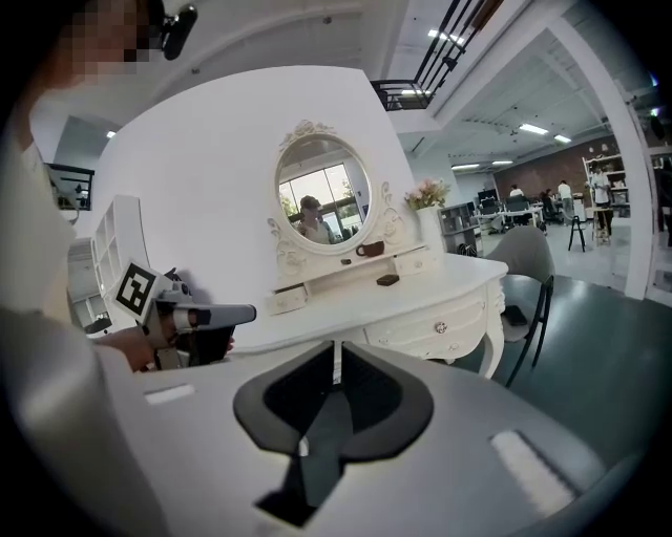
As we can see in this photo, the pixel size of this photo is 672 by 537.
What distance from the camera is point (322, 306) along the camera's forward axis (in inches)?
21.28

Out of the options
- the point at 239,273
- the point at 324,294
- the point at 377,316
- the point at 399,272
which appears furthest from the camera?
the point at 239,273

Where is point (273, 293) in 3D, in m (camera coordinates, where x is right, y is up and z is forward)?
(-0.305, -0.133, 0.698)

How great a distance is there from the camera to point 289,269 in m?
0.77

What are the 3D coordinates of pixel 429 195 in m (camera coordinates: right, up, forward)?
(0.399, 0.304, 0.607)

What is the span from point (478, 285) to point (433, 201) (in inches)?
17.10

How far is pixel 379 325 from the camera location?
0.39 metres

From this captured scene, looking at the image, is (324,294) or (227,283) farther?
(227,283)

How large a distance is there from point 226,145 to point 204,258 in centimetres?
67.8

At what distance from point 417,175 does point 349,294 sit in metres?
3.93

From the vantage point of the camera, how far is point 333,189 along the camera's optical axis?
77.7 cm

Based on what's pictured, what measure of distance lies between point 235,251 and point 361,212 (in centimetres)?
70.2

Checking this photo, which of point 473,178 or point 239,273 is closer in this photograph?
point 239,273

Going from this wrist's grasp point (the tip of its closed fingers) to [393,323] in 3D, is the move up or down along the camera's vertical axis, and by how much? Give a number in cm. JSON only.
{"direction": "down", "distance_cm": 10.2}

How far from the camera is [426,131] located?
2.19 m

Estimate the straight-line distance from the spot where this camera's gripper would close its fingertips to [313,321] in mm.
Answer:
366

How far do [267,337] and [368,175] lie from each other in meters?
0.79

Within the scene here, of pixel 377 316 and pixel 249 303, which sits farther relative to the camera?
pixel 249 303

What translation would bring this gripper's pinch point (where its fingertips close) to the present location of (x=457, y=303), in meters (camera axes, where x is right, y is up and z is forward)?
(0.325, -0.052, 0.255)

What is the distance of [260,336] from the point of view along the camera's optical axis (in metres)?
0.44

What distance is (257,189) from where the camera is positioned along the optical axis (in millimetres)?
710

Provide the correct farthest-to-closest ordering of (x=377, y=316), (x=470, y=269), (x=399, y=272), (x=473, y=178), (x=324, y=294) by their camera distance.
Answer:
1. (x=473, y=178)
2. (x=324, y=294)
3. (x=399, y=272)
4. (x=470, y=269)
5. (x=377, y=316)

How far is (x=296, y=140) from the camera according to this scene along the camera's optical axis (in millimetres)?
664

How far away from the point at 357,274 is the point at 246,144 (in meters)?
0.92

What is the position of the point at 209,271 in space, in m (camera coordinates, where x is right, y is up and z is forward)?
(-0.774, -0.039, 0.791)

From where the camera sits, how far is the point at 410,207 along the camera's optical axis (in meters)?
0.70

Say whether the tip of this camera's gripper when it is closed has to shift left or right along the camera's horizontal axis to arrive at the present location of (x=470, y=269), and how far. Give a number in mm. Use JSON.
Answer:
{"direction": "right", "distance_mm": 441}
